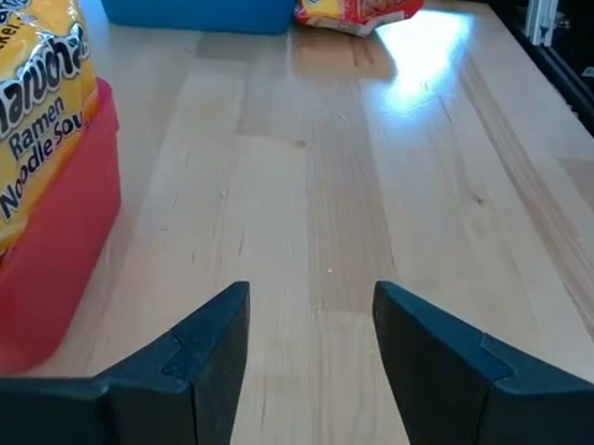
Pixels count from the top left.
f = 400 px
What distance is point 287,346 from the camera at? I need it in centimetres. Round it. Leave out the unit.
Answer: 18
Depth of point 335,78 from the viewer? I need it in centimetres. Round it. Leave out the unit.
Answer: 34
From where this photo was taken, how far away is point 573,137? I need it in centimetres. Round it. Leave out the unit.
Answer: 33
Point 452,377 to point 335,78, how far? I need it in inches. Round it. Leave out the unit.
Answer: 12
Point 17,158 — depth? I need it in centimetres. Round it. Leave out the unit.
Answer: 12
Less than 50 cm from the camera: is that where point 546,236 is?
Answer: Yes
